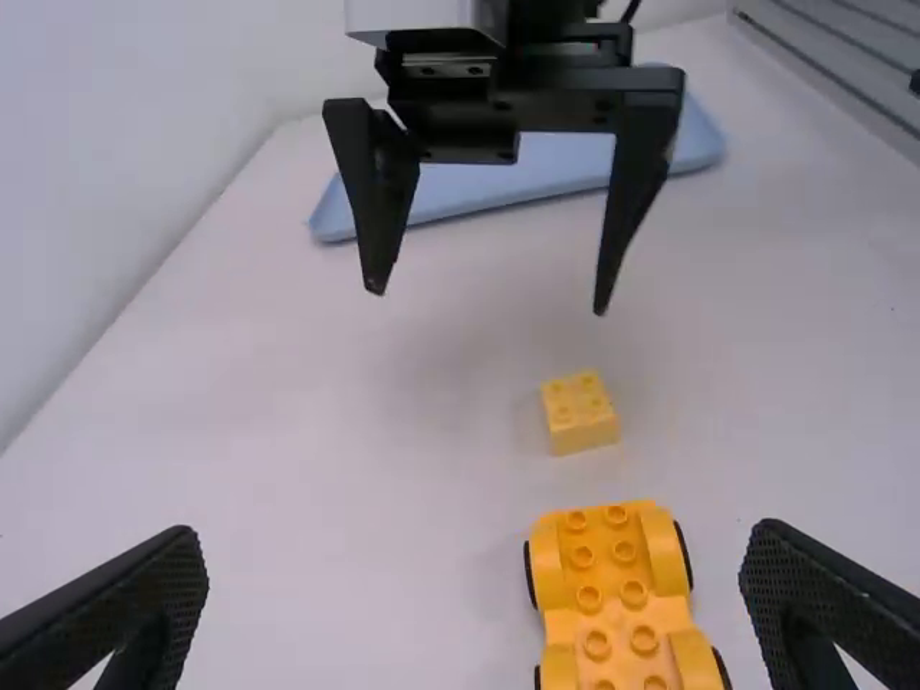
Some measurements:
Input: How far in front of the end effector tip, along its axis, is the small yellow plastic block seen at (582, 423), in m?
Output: 0.160 m
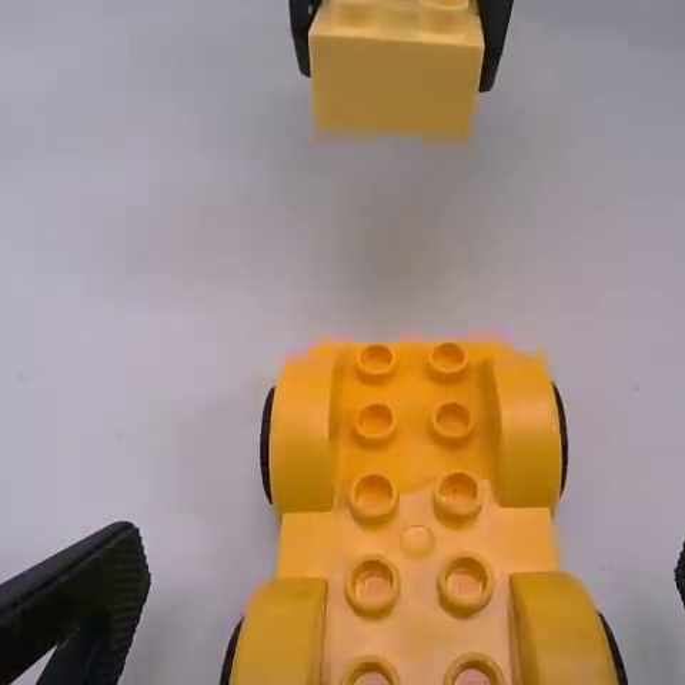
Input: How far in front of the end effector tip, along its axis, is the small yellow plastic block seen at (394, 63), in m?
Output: 0.045 m
